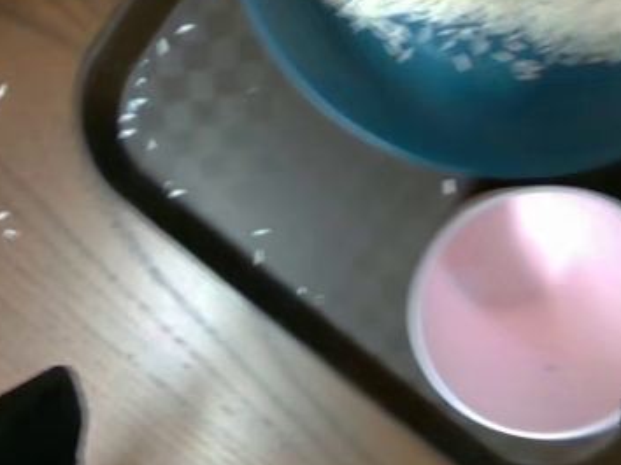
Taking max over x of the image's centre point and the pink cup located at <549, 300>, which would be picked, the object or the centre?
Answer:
The object
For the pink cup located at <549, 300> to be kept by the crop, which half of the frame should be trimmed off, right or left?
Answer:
Left
